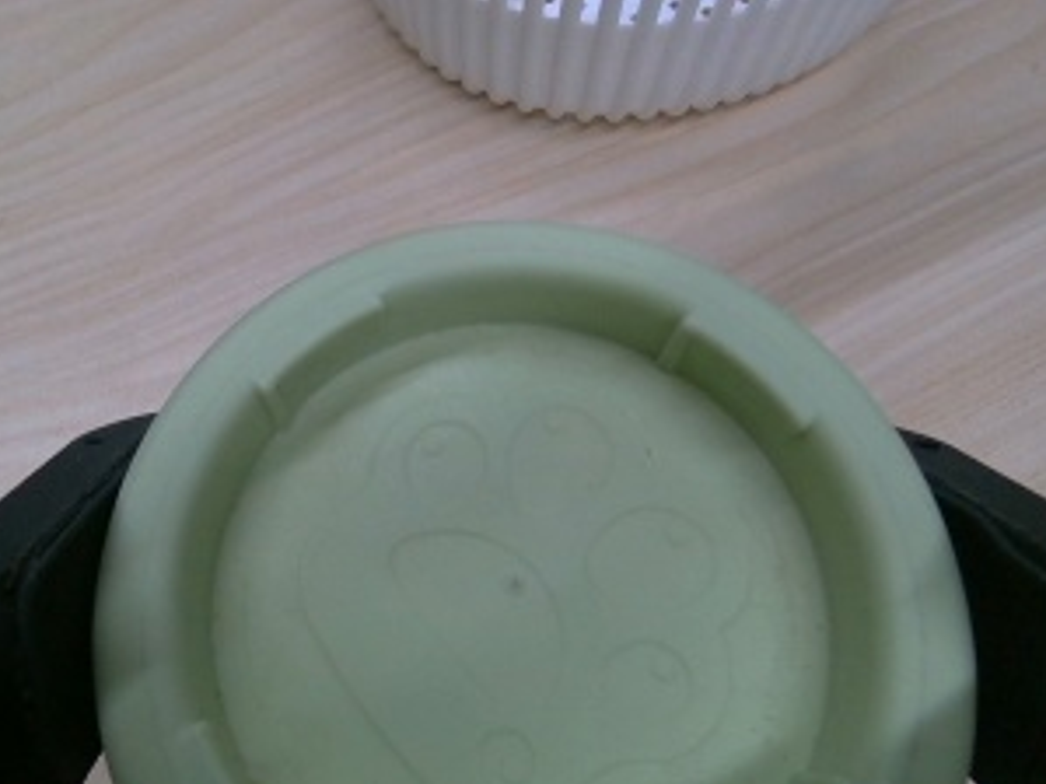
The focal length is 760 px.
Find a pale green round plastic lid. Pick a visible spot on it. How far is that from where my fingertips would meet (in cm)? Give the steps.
Where the fingertips would meet: pixel (498, 467), depth ≈ 11.4 cm
Pale green round plastic lid: pixel (529, 582), depth ≈ 7.0 cm
Ahead = object depth - fingertip depth = 7.0 - 11.4 = -4.4 cm
Right of the fingertips ≈ -0.1 cm
Down from the fingertips ≈ 0.8 cm
Straight-line distance = √(ahead² + right² + down²) = √((-4.4)² + (-0.1)² + 0.8²) = 4.5 cm
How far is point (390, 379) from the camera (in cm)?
7.7
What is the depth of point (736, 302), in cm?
7.5
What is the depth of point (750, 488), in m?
0.073
